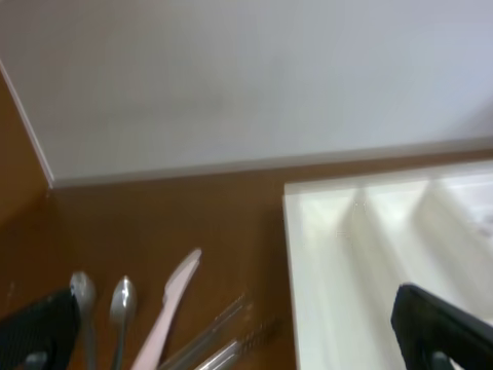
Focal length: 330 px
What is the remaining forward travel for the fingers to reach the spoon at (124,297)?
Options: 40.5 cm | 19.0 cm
19.0 cm
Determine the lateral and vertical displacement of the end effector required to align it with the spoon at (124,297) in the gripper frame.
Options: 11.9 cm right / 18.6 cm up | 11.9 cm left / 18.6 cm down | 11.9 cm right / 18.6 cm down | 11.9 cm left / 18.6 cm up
11.9 cm left / 18.6 cm down
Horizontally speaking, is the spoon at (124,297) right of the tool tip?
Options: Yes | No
No
